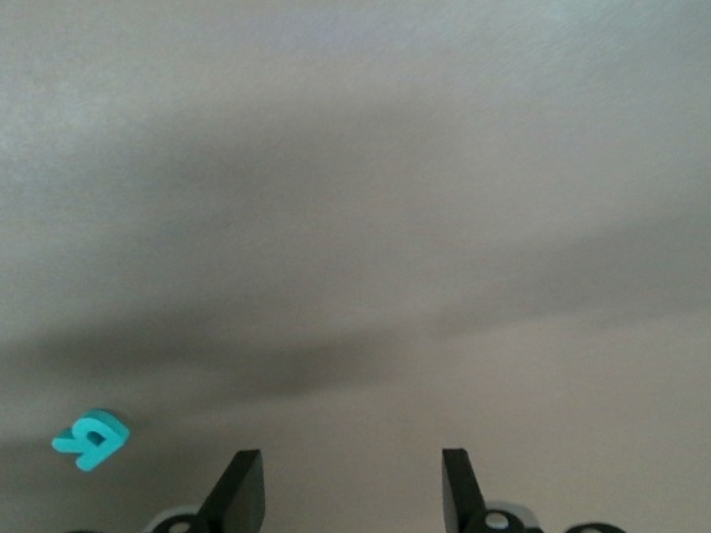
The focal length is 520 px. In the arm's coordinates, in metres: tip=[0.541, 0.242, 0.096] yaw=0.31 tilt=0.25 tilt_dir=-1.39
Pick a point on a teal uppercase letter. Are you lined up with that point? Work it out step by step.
Teal uppercase letter: at (98, 434)
Going straight down, the gripper lands at: (368, 330)
Gap right in the picture: about -0.148 m
Gap up in the picture: about -0.061 m
Picture right, in the arm's axes = (cos(yaw), sin(yaw)) = (cos(0.31), sin(0.31)) = (0.952, 0.305)
Picture up, in the arm's axes = (-sin(yaw), cos(yaw)) = (-0.305, 0.952)
Move = gap right * picture right + gap up * picture up = -0.148 * (0.952, 0.305) + (-0.061) * (-0.305, 0.952) = (-0.122, -0.103) m
New position = tip + move = (0.541, 0.242) + (-0.122, -0.103) = (0.419, 0.139) m
Distance to move = sqrt((-0.122)^2 + (-0.103)^2) = 0.160 m
Lined up (within 0.02 m)? 0.160 >= 0.02, so no
